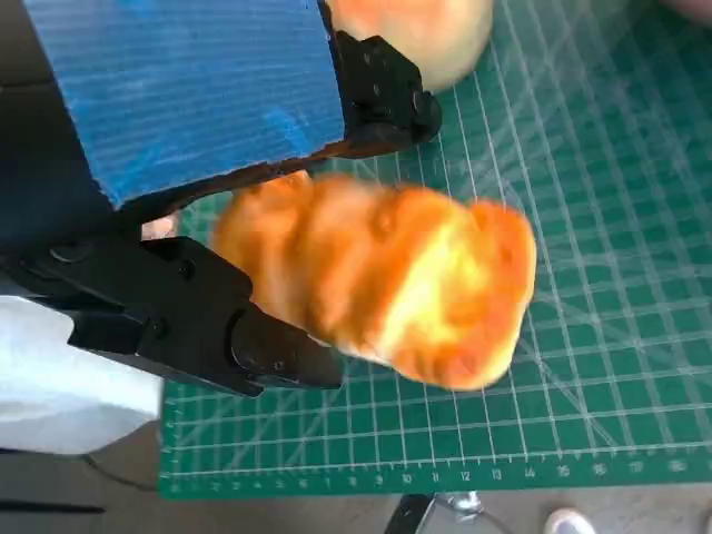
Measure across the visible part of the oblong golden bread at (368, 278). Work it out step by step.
Actual size ~ 5.4 cm
Endpoints: (350, 355), (391, 186)
Apparent size = sqrt((391 - 350)**2 + (355 - 186)**2) = 174 px
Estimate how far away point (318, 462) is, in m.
0.15
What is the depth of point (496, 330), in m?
0.12
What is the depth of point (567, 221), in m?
0.15
